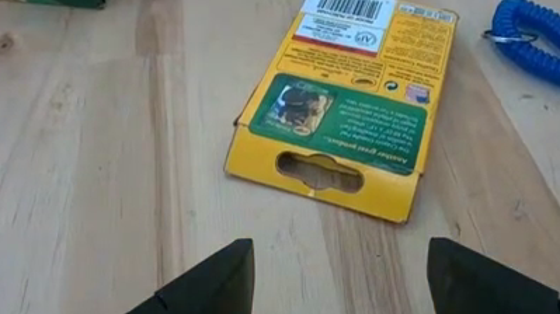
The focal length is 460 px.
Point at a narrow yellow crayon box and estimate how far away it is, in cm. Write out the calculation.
Location: (337, 115)
Edges: (266, 72), (434, 119)
Span in pixels = sqrt((434 - 266)^2 + (119 - 72)^2) = 174 px
True span ≈ 6.9 cm
Depth = focal length * true span / span in pixels = 460 * 6.9 / 174 = 18.2 cm
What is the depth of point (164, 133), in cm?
17.9
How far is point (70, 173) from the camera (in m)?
0.168
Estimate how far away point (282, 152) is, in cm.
16.5
